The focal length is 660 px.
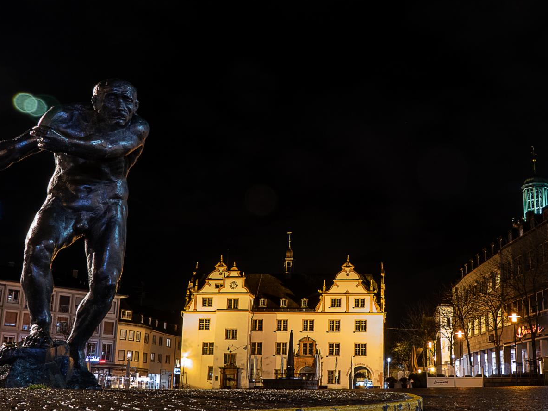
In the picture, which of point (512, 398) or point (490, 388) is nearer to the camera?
point (512, 398)

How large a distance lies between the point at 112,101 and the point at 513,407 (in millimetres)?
5920

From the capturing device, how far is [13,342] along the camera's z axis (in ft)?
23.8

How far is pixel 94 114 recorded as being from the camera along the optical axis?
7290mm

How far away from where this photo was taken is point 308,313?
68408 millimetres

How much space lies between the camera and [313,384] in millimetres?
24660

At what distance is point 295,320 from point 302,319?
765mm

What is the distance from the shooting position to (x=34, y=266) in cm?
681

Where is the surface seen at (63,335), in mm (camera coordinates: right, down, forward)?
(-20812, 12968, 66755)

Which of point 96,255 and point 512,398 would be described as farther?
point 512,398

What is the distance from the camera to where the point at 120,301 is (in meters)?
80.6

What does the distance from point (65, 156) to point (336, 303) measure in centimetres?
6264

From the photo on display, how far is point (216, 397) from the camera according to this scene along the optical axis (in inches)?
233

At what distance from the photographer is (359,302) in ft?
221

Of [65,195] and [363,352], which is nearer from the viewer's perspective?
[65,195]

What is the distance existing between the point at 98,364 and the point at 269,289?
67.9ft

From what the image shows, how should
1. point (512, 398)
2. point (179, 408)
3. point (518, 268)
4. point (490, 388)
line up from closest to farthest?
point (179, 408)
point (512, 398)
point (490, 388)
point (518, 268)

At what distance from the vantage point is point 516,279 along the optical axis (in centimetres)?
4388

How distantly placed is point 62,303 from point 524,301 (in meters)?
51.8

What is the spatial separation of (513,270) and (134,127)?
48585mm

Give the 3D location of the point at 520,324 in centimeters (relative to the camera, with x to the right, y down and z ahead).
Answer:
(2065, 997, 5343)

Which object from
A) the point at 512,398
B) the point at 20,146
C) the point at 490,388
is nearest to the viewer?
the point at 20,146

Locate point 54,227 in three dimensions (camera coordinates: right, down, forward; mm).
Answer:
(-2245, 224, 6942)
